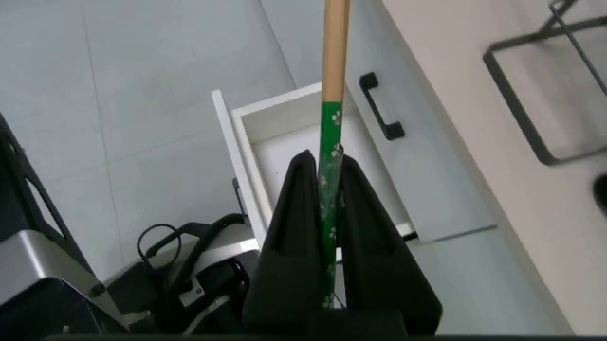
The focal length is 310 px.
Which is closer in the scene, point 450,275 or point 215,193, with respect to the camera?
point 450,275

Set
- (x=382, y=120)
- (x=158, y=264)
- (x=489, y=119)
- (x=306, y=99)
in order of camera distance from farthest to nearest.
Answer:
(x=158, y=264) → (x=306, y=99) → (x=382, y=120) → (x=489, y=119)

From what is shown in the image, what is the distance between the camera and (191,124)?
1158 millimetres

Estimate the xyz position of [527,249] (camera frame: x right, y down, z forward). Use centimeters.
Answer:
(17.4, 6.0, 23.1)

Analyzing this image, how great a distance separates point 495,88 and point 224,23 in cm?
118.9

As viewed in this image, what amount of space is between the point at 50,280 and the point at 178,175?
896 millimetres

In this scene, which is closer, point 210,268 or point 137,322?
point 137,322

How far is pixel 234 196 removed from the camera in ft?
3.50

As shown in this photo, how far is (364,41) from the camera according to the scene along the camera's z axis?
0.41 m

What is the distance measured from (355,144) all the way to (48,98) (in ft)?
4.45

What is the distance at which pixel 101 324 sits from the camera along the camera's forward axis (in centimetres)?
28.0

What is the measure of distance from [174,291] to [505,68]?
79.8 cm

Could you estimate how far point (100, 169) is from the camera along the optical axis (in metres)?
1.17

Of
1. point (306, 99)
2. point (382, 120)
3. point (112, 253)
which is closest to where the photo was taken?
point (382, 120)

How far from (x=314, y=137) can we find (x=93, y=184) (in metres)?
0.94

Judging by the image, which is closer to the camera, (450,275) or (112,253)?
(450,275)

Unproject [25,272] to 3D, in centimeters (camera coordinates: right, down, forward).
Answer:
(-22.2, 8.2, 24.7)

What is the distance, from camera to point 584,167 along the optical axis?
0.25 m

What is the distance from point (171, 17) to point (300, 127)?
963 millimetres

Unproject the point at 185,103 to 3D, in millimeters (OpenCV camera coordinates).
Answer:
(-443, -262, 1183)

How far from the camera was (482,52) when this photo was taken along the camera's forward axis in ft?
0.94

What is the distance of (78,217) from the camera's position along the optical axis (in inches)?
44.43

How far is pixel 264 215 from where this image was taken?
20.54 inches
